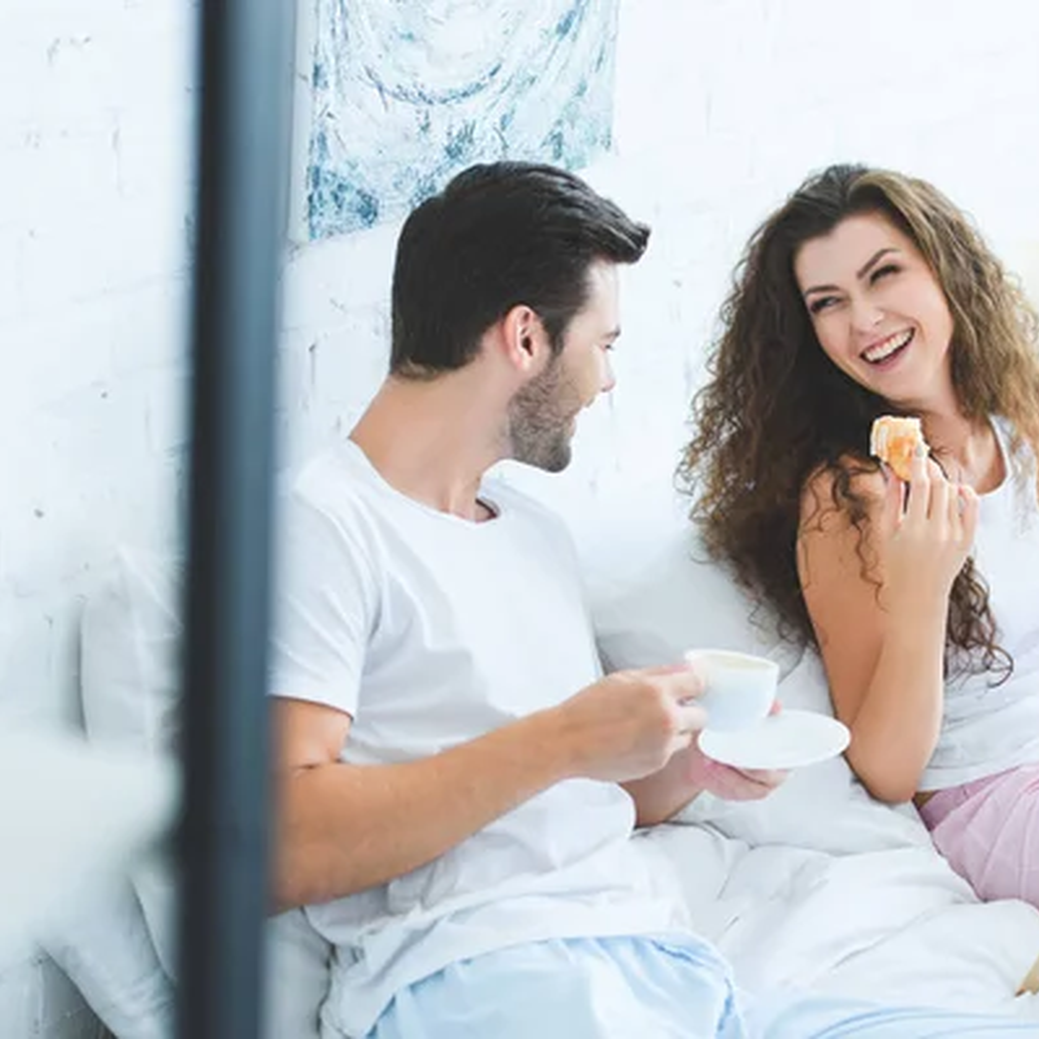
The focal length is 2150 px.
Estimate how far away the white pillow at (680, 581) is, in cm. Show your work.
Edges: (601, 658), (818, 659)
Physical size ≈ 22.3 cm
Size in the image = √((818 - 601)² + (659 - 658)²) = 217 px
Depth = focal length · physical size / size in the image = 2150 · 22.3 / 217 = 220.9 cm
